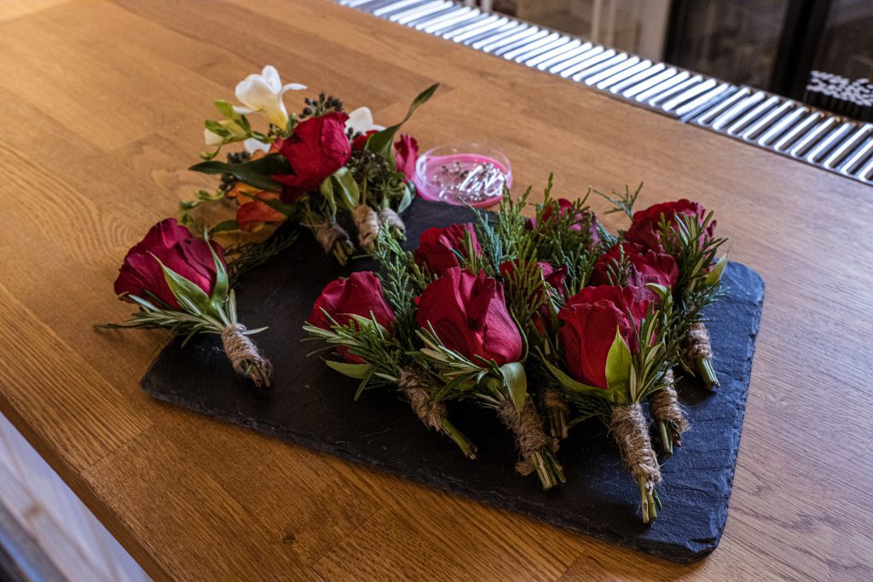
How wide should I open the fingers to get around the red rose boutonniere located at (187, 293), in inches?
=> Approximately 2.5 in
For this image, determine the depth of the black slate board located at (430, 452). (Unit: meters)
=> Approximately 0.712 m
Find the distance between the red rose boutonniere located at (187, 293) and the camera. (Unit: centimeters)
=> Approximately 77.2 cm
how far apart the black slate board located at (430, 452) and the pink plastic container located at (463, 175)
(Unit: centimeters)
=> Approximately 30.5 cm
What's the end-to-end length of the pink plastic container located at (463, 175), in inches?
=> Approximately 2.9 in
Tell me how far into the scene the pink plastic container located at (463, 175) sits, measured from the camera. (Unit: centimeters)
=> Approximately 95.4 cm
